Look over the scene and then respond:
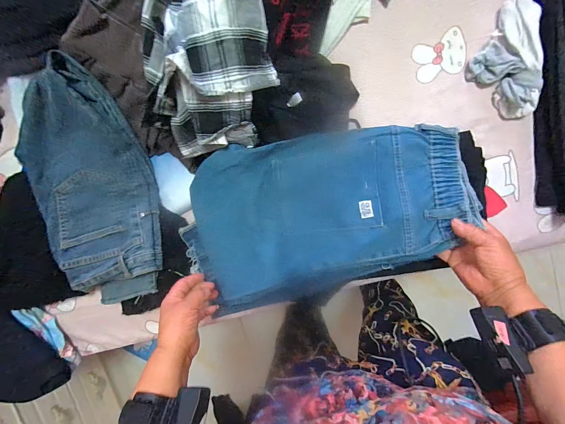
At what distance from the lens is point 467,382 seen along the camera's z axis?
1.306ft

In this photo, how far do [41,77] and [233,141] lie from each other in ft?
1.207

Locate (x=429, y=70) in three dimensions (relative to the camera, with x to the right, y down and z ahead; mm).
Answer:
(272, -261, 494)

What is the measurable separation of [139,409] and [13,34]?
63.7cm

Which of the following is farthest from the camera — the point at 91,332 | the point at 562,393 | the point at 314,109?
the point at 91,332

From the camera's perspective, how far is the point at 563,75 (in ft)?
1.474

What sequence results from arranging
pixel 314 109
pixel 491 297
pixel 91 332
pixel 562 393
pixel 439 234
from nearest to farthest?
1. pixel 562 393
2. pixel 491 297
3. pixel 439 234
4. pixel 314 109
5. pixel 91 332

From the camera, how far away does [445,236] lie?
1.326 ft

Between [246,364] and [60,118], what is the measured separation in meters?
1.110

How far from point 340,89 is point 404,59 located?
0.141 metres

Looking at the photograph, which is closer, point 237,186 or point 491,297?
point 491,297

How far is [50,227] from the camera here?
0.488 metres

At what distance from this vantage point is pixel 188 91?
0.360 meters

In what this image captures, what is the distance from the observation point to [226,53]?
0.354 meters

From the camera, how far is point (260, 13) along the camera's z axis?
362 millimetres

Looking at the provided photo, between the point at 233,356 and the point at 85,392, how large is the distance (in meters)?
0.534

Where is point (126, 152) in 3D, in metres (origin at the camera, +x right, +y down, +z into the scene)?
(-0.282, -0.107, 0.485)

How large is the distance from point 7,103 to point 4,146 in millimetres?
85

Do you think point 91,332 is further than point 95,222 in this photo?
Yes

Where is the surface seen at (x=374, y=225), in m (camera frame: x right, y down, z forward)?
(0.153, 0.022, 0.442)

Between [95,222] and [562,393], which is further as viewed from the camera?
[95,222]

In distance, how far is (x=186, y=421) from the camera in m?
0.289

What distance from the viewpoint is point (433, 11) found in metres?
0.479
